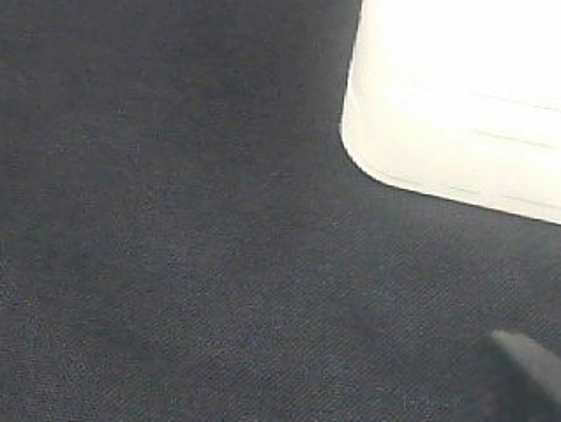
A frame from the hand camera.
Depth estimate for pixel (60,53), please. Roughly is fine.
42 cm
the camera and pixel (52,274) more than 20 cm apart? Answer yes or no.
yes
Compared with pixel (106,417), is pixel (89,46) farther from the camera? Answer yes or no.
yes
